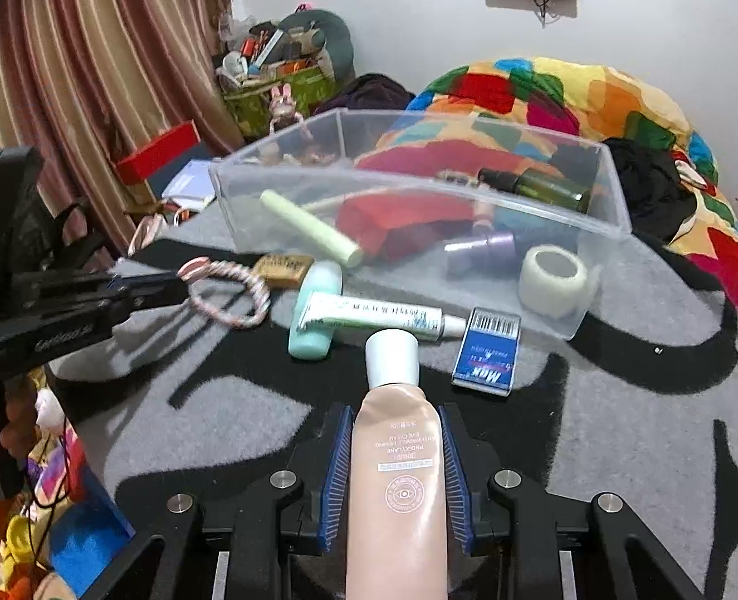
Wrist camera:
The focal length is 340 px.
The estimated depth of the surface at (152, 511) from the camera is 114 mm.
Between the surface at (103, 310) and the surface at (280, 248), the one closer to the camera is the surface at (103, 310).
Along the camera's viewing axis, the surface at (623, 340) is 157 mm out.
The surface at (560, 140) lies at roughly 222 mm from the camera.
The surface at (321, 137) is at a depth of 305 mm.
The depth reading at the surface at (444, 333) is 170 mm.
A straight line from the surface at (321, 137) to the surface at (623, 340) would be 300 mm long.
